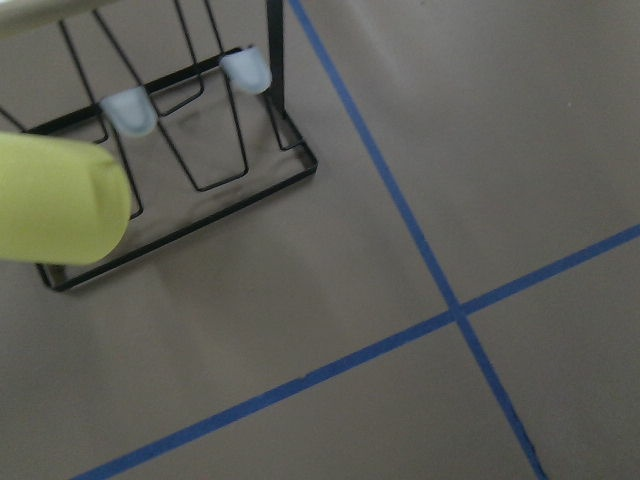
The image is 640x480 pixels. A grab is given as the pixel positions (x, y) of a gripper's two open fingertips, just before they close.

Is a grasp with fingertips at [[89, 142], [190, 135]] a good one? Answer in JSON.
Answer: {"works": true}

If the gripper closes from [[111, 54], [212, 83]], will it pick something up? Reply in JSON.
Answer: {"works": false, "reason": "misses"}

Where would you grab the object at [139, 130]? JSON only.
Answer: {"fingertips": [[104, 140], [172, 107]]}

